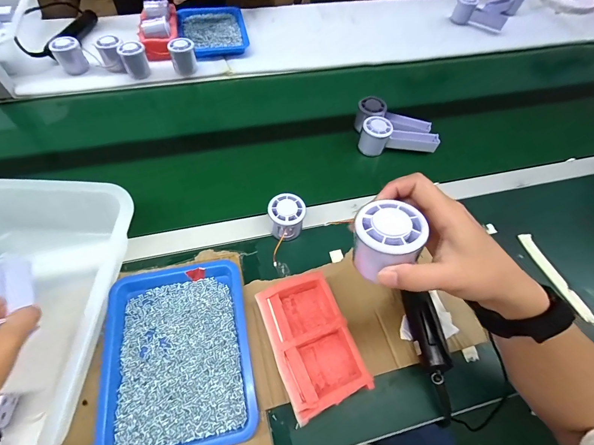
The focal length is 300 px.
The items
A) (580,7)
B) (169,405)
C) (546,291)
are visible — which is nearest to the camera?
(546,291)

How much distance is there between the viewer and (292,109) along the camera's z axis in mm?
1132

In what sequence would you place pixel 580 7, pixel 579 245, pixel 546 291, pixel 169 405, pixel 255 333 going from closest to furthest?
pixel 546 291, pixel 169 405, pixel 255 333, pixel 579 245, pixel 580 7

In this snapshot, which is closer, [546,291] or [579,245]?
[546,291]

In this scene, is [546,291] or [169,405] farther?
[169,405]

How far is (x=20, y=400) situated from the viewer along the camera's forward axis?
34.8 centimetres

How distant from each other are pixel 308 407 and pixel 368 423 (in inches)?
3.56

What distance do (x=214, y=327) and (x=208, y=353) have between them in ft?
0.104

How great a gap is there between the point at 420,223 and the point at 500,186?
75.4cm

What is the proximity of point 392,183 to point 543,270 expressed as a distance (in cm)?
40.4

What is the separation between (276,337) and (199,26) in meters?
0.837

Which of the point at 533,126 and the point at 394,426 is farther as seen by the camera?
the point at 533,126

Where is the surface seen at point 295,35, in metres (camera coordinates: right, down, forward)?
(-0.006, -0.563, 0.885)

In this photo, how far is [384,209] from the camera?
0.262 m

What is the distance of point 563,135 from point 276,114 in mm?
989

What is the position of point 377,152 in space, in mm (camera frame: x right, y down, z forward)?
(160, -142, 605)

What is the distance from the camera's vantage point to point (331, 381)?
0.373 meters

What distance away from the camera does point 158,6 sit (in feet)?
2.399

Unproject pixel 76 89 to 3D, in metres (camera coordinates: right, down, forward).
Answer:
(-0.514, -0.310, 0.668)

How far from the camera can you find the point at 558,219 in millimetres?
577

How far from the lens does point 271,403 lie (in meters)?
0.369

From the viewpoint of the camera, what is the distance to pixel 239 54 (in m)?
0.743

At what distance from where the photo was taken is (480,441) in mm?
993
